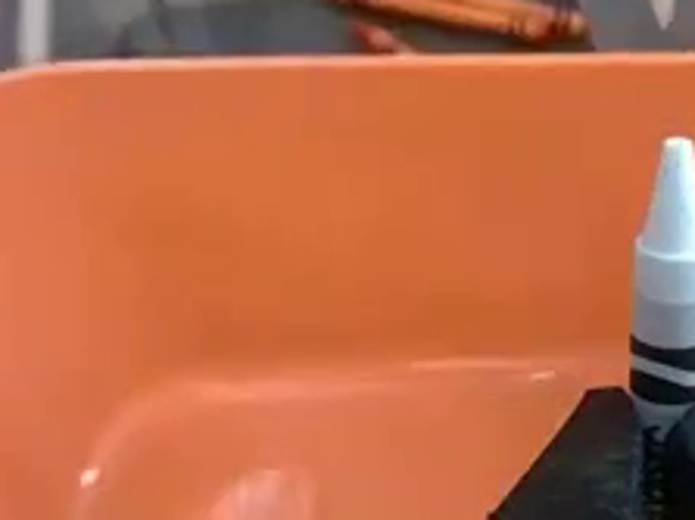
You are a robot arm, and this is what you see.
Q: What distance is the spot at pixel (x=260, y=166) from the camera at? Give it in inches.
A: 10.1 in
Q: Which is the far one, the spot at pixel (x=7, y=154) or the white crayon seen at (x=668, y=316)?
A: the spot at pixel (x=7, y=154)
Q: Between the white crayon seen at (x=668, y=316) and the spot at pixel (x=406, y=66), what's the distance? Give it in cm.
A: 14.3 cm
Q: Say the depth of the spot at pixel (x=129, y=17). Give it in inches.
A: 15.5 in
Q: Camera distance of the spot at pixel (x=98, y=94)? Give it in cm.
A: 24.0 cm
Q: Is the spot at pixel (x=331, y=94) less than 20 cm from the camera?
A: no
